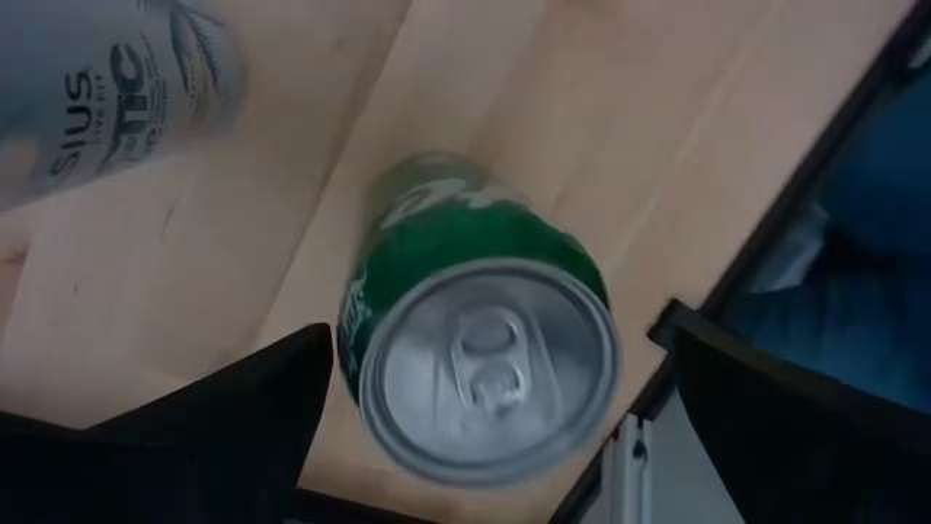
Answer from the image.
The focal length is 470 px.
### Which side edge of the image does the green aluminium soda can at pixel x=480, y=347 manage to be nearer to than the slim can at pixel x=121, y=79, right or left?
right

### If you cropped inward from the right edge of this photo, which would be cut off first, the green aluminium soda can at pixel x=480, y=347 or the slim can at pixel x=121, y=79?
the green aluminium soda can

